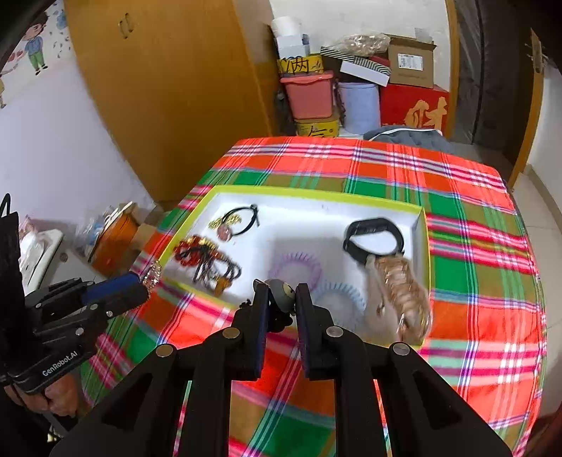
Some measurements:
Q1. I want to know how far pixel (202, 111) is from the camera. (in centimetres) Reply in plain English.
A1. Somewhere near 68.5 cm.

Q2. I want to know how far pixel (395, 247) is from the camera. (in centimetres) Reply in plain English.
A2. Somewhere near 21.3 cm.

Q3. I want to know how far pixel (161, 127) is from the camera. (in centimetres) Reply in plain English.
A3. Somewhere near 74.6 cm.

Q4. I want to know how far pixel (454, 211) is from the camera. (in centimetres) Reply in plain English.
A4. Somewhere near 22.5 cm.

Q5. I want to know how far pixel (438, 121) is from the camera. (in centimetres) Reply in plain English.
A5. Somewhere near 81.7 cm.

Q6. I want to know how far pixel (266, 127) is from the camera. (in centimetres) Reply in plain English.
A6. Somewhere near 71.9 cm.

